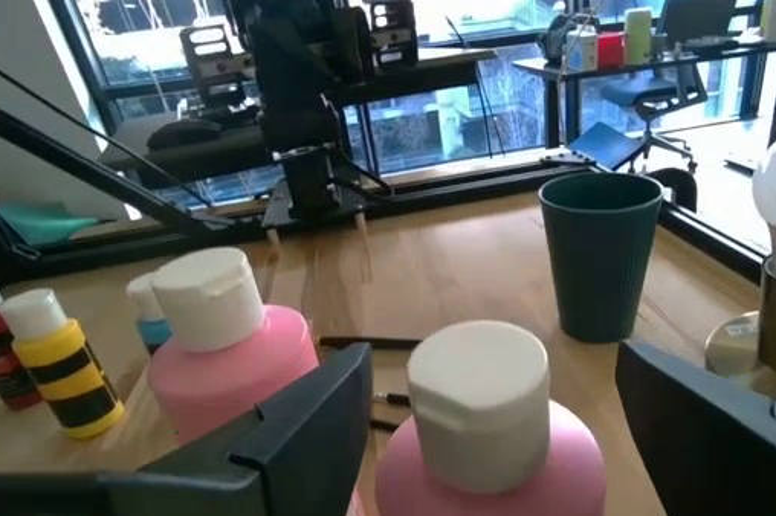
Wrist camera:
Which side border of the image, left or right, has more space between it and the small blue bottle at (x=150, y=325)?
Right.
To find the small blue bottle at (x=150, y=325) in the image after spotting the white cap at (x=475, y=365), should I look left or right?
Left.
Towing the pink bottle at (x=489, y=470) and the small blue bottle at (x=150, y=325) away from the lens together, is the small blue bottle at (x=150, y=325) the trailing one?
No.
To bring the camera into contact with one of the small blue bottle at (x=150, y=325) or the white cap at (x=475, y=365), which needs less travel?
The white cap.
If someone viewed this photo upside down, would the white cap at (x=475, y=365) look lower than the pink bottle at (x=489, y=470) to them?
Yes.
